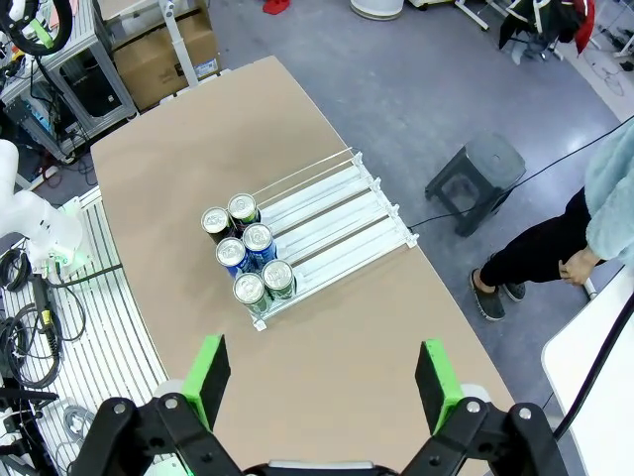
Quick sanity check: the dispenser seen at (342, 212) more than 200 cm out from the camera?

No.

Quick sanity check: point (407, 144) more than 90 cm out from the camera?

Yes.

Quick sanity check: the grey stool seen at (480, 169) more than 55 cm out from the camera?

Yes.

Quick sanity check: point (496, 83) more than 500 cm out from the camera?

No.

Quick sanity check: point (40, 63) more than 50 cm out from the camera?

Yes.

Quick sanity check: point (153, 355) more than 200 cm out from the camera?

No.

